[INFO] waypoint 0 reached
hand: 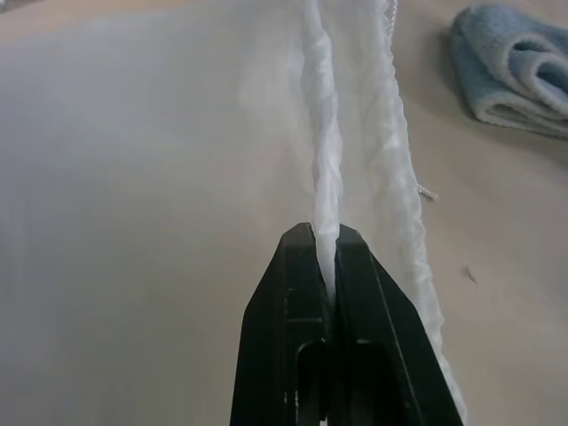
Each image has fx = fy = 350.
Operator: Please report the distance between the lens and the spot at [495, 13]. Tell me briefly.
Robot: Its depth is about 24.0 cm.
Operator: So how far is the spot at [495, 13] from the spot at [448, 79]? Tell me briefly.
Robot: My estimate is 4.9 cm.
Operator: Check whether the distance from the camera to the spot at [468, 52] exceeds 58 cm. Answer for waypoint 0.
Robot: No.
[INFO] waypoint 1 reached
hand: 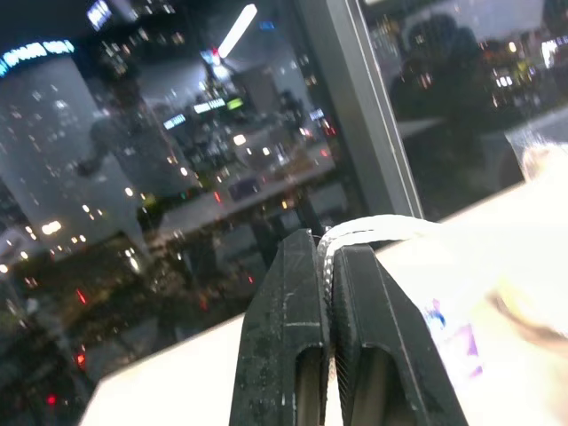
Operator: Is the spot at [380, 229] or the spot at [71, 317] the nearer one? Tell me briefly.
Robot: That's the spot at [380, 229].
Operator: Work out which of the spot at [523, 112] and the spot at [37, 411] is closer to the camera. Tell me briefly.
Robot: The spot at [37, 411], by the look of it.
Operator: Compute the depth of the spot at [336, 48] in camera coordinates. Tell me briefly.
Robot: It's roughly 86.6 cm from the lens.
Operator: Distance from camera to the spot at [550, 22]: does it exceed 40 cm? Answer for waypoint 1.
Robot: Yes.
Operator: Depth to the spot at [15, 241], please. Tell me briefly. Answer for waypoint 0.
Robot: 14.0 cm.
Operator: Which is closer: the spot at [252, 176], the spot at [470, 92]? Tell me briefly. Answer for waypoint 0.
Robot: The spot at [252, 176] sits closer.
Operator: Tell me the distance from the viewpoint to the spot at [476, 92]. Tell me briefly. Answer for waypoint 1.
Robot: About 95.7 cm from the camera.
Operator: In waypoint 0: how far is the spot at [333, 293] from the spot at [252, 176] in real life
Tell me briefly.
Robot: Looks like 11.6 cm.
